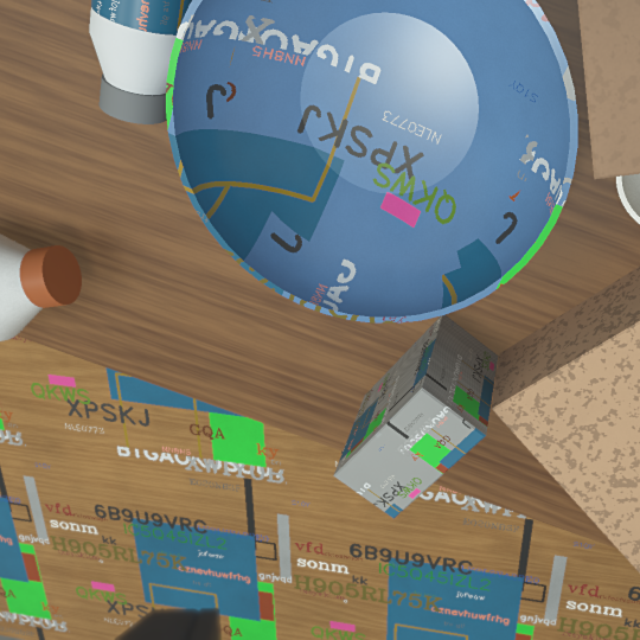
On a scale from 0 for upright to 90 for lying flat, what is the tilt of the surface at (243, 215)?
Roughly 29°

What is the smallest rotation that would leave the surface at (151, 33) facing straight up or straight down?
Roughly 31°

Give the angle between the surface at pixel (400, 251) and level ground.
Roughly 44°

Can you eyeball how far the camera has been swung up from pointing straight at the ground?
Roughly 33°

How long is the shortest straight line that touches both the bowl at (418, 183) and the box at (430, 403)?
Roughly 2.5 cm

